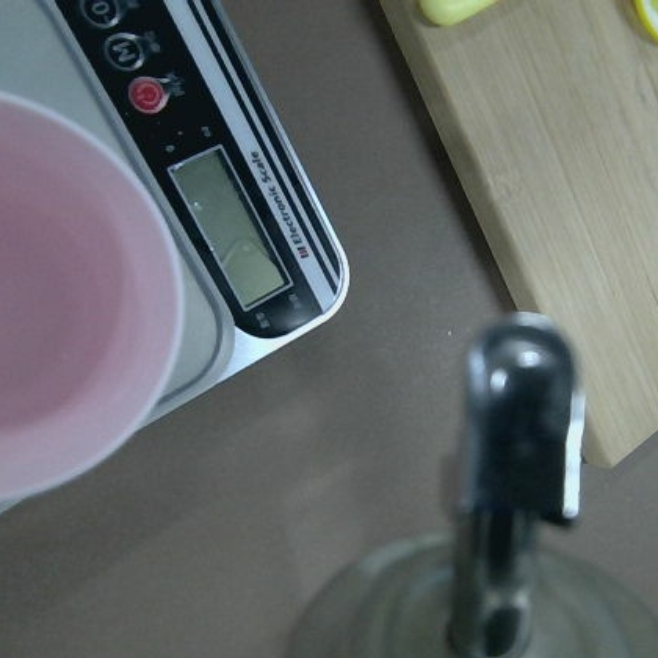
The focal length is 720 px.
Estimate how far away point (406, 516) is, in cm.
31.5
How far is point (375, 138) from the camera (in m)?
0.299
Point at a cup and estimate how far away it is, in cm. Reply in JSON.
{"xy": [35, 285], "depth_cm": 20.4}
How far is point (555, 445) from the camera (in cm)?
12.5
